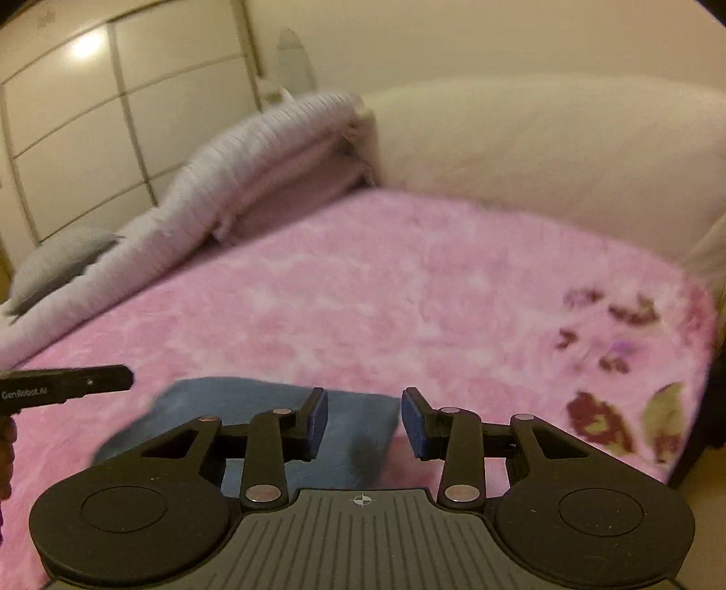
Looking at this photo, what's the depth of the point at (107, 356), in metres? ~0.471m
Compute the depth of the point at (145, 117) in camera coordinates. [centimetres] ~140.5cm
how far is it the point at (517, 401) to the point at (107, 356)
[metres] ~0.602m
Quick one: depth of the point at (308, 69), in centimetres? ~113.9cm
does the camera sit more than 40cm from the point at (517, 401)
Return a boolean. false
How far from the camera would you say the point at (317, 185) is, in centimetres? ~79.9cm
